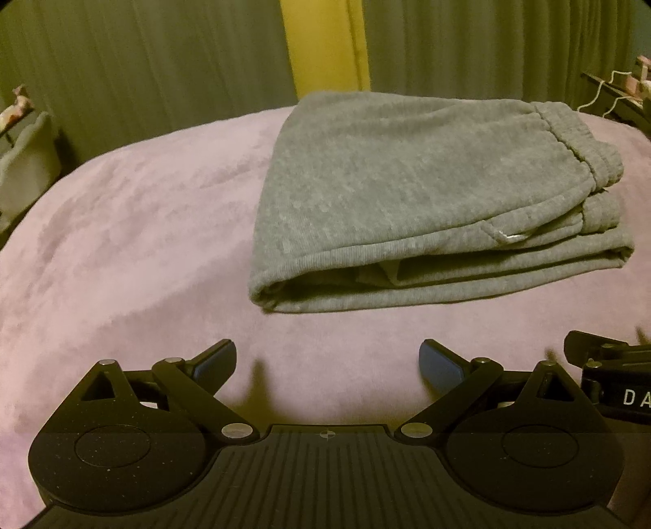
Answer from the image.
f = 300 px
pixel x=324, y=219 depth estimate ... 18.9 cm
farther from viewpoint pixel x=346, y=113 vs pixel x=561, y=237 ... pixel x=346, y=113
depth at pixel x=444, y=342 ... 18.2 cm
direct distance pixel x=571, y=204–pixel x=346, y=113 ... 22.3 cm
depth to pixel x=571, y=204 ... 16.4 cm
